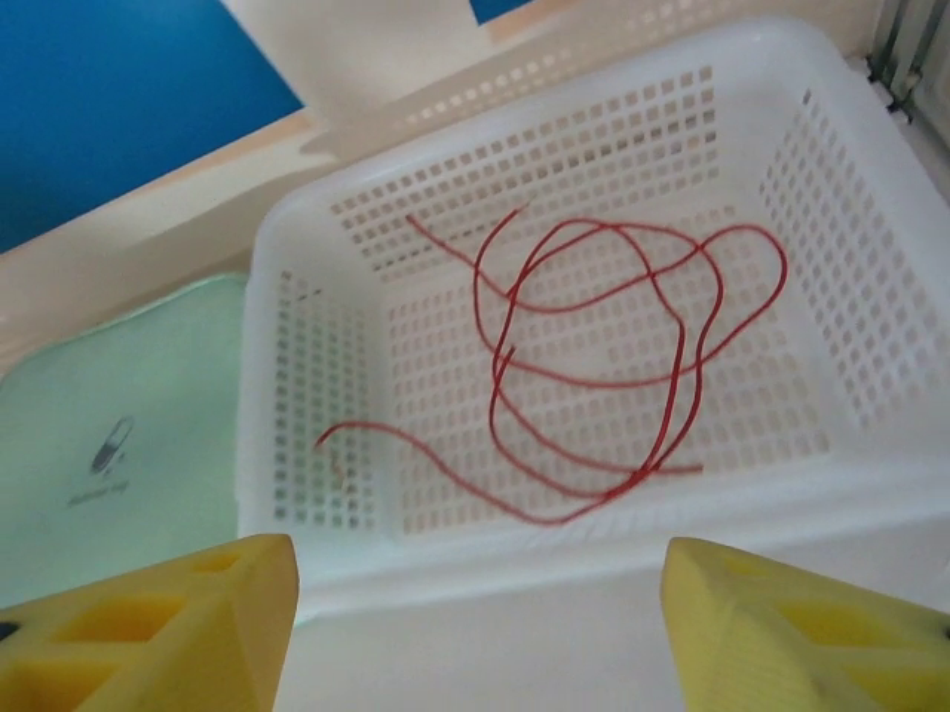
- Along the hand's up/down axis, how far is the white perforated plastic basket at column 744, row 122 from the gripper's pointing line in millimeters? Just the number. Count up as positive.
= 42
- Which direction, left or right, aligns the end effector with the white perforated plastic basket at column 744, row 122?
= right
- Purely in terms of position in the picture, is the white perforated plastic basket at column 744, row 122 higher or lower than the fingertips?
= higher
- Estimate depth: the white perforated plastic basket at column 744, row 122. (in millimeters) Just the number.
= 344
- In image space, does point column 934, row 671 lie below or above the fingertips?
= below
